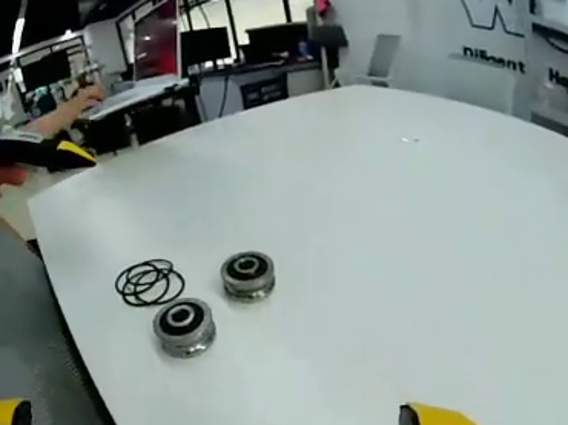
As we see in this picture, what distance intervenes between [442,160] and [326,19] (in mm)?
2203

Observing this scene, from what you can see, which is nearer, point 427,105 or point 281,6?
point 427,105

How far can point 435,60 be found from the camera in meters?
1.633

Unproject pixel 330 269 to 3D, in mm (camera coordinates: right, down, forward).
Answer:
(39, 45, 260)

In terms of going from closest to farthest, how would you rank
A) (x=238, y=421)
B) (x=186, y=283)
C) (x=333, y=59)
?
(x=238, y=421) → (x=186, y=283) → (x=333, y=59)

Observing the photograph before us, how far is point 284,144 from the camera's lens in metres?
0.522

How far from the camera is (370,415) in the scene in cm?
15.3

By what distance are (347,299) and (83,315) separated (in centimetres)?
21.3

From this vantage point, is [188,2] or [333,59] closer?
[333,59]

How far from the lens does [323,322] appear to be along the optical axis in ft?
0.702

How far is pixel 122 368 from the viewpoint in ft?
0.591

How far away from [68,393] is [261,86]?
83.05 inches

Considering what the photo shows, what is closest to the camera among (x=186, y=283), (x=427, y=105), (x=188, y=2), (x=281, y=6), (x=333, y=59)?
(x=186, y=283)

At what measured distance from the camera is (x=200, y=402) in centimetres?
16.2

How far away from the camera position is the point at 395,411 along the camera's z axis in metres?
0.152

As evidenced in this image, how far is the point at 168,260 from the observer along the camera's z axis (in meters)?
0.282

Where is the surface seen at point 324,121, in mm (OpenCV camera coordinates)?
(85, -180, 630)

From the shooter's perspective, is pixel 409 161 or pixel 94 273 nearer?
pixel 94 273

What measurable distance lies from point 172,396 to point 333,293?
135mm

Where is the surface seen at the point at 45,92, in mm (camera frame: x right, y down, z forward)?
(-2201, -1250, 2365)

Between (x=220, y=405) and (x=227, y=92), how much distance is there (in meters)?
2.046

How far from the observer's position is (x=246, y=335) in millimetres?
207

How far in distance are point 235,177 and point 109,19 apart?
4.672 metres
